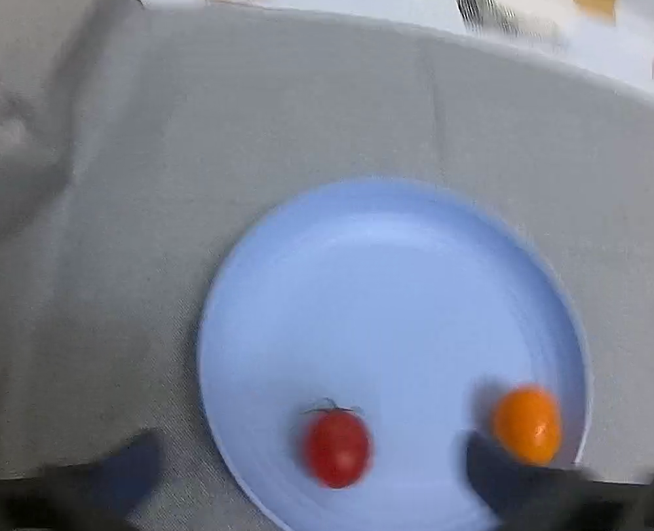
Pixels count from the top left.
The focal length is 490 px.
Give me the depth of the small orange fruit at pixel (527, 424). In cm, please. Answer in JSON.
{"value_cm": 20.2}
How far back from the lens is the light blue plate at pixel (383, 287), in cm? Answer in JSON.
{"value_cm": 24.9}
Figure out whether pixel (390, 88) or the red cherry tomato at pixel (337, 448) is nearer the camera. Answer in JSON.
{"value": "red cherry tomato at pixel (337, 448)"}
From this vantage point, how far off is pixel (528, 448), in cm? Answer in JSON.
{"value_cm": 20.0}
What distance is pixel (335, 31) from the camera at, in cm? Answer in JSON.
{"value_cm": 36.4}
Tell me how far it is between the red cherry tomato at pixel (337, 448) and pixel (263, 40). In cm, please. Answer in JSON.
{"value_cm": 30.1}
